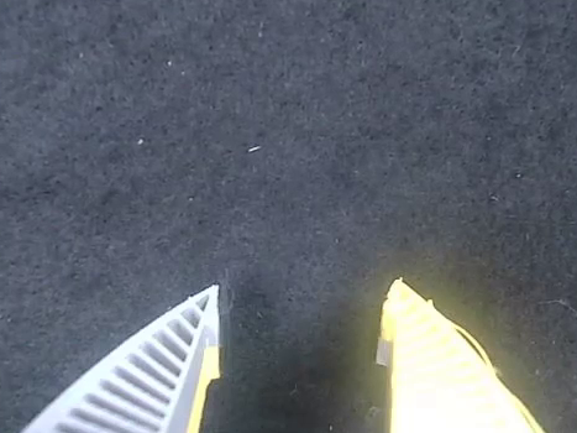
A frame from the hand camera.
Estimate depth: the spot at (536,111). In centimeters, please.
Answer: 14 cm
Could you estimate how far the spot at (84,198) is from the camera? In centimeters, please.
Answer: 13 cm
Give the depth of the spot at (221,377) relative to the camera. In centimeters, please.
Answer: 14 cm
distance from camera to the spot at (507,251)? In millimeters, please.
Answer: 149 mm
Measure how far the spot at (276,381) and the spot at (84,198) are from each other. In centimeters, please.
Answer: 7 cm
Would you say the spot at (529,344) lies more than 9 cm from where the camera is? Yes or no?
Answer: yes
